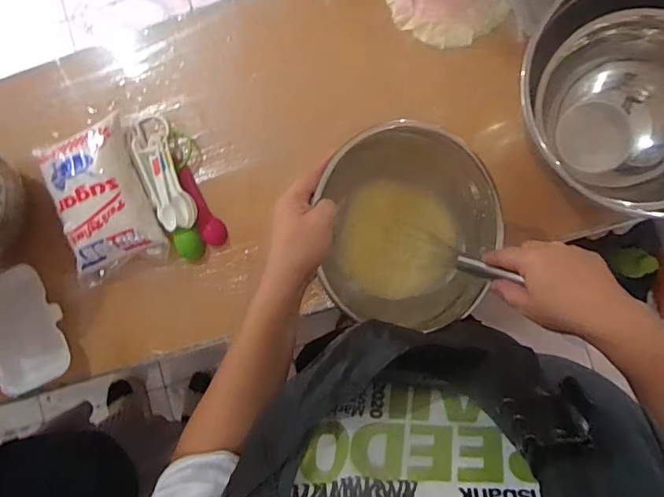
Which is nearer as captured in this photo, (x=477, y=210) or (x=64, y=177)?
(x=477, y=210)

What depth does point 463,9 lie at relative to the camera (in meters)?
0.644

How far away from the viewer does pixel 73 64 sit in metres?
0.700

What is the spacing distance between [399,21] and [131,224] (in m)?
0.456

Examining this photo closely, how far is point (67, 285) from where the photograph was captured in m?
0.781

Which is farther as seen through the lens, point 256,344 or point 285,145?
point 285,145

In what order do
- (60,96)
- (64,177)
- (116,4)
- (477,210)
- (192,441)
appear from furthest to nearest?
(116,4) > (60,96) > (64,177) > (477,210) > (192,441)

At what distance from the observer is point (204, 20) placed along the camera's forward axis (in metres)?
0.684

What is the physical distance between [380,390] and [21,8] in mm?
1864

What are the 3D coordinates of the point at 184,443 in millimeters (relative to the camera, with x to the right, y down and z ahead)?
(-139, 183, 452)

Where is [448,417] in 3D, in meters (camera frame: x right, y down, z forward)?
(0.073, 0.106, 0.302)

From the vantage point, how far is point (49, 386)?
26.51 inches

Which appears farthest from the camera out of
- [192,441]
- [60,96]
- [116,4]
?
[116,4]

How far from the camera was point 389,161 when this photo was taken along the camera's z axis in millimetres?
609

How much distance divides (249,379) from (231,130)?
1.255 feet

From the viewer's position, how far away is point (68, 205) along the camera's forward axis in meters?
0.643

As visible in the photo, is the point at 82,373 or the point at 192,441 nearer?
the point at 192,441

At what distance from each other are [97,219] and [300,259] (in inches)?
13.36

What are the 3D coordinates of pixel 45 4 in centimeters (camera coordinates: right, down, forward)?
(-94.6, -80.6, 158.2)

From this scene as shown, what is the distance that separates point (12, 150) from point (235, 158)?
34.7cm

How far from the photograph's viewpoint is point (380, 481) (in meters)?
0.274

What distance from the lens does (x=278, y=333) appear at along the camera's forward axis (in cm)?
46.3

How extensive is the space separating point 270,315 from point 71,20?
1.498m
